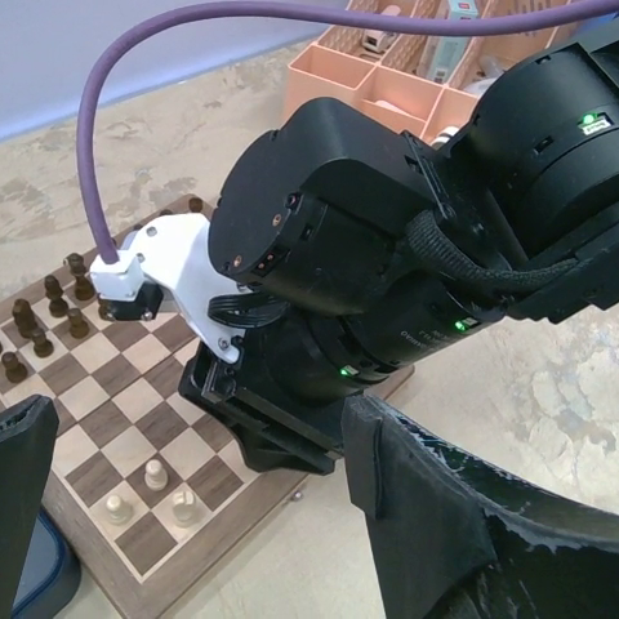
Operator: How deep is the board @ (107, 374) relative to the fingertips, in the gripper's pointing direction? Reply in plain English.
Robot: In the pointing direction, the distance still to close between the jaws and the board is 182 mm.
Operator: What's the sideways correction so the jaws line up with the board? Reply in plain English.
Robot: Relative to the jaws, the side-to-side position of the board is 94 mm to the left.
